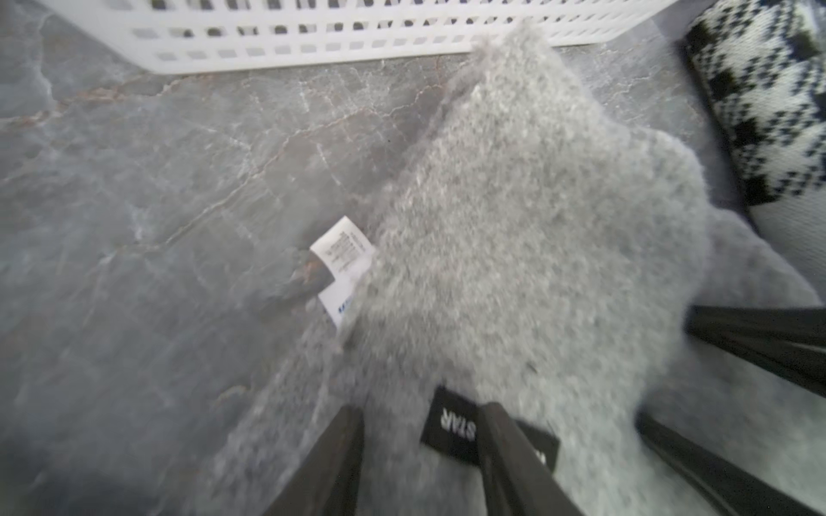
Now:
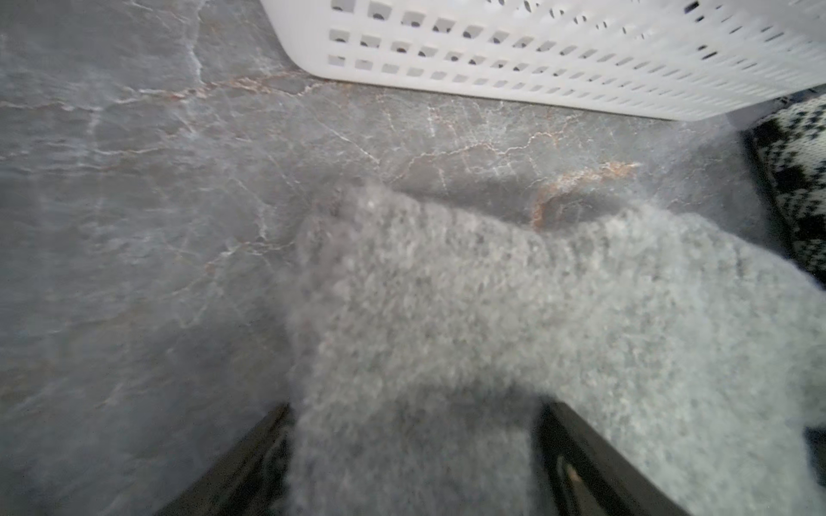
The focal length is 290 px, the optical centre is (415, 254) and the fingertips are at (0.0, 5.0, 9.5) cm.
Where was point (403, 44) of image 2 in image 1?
[219, 29]
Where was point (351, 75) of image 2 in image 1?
[198, 67]
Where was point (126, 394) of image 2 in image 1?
[33, 392]
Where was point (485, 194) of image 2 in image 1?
[369, 160]
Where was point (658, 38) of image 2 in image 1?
out of view
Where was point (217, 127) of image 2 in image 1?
[78, 143]
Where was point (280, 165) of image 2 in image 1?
[147, 169]
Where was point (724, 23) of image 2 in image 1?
out of view
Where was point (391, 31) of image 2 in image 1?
[195, 19]
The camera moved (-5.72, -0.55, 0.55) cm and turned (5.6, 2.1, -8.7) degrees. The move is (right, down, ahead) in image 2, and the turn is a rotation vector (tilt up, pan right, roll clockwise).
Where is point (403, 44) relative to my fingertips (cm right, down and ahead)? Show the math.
Match in image 1: (219, 29)
Lens distortion: small
Without the rotation = (219, 29) rotated by (-5.6, -2.1, 8.7) degrees = (251, 41)
Disparity in x = 251 - 403 = -152 px
Pixels from centre = 251 - 415 = -164 px
Depth = (focal length · move right - pixels from centre · move ahead) / disparity = (290 · (-5.72) - (-164) · 0.55) / (-152) = (-1658.8 - (-90.2)) / (-152) = -1568.6 / (-152) = 10.3 cm
Right of the camera ≈ -0.4 cm
Down from the camera ≈ -7.0 cm
Offset = (right, down, depth) - fingertips = (-0.4, -7.0, 10.3) - (0.0, 5.0, 9.5) = (-0.4, -12.0, 0.8) cm
Is that point where the fingertips would close? no
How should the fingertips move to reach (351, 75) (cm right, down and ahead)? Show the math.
Match in image 1: (198, 67)
Lens distortion: small
Without the rotation = (198, 67) rotated by (-5.6, -2.1, 8.7) degrees = (223, 71)
Disparity in x = 223 - 351 = -128 px
Pixels from centre = 223 - 415 = -192 px
Depth = (focal length · move right - pixels from centre · move ahead) / disparity = (290 · (-5.72) - (-192) · 0.55) / (-128) = (-1658.8 - (-105.6)) / (-128) = -1553.2 / (-128) = 12.1 cm
Right of the camera ≈ -2.7 cm
Down from the camera ≈ -7.0 cm
Offset = (right, down, depth) - fingertips = (-2.7, -7.0, 12.1) - (0.0, 5.0, 9.5) = (-2.7, -12.0, 2.6) cm
Is that point where the fingertips would close? no
